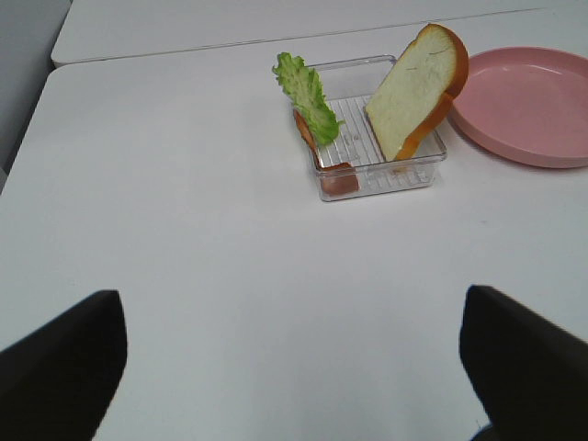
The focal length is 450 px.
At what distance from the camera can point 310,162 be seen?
0.520 meters

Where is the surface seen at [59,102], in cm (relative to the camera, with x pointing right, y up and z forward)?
(-31.7, 13.4, 62.5)

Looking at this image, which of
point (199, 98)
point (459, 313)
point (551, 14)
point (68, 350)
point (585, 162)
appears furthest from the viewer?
point (551, 14)

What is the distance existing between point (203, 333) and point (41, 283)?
0.557 ft

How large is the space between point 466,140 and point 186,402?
404 mm

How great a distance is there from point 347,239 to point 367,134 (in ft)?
0.523

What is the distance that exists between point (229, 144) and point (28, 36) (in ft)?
1.278

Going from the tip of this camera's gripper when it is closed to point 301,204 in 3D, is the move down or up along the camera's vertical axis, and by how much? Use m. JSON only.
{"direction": "up", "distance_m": 0.027}

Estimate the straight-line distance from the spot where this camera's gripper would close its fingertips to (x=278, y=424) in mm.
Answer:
254

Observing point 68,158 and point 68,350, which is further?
point 68,158

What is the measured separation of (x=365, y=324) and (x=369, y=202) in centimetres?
13.8

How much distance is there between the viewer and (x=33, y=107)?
2.165 ft

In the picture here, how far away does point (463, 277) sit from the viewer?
409mm

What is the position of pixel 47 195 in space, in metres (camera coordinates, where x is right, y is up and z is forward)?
(-0.272, 0.006, 0.508)

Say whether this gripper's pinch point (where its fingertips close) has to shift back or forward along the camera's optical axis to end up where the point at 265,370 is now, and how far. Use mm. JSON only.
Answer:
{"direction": "forward", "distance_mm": 243}

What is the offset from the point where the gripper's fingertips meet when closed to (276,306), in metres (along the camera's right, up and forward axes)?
(-0.014, -0.062, 0.280)

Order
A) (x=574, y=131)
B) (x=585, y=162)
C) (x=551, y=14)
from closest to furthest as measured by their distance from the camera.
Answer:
1. (x=585, y=162)
2. (x=574, y=131)
3. (x=551, y=14)

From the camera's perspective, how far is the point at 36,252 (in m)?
0.456

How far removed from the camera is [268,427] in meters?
0.335

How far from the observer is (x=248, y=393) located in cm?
35.2

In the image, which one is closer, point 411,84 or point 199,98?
point 411,84

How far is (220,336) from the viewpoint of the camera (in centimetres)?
38.5

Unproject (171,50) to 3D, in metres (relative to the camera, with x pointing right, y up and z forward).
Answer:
(-0.185, 0.231, 0.701)

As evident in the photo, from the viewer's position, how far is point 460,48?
437mm

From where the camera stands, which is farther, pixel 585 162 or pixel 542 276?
pixel 585 162

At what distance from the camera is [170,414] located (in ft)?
1.134

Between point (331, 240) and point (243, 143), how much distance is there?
178mm
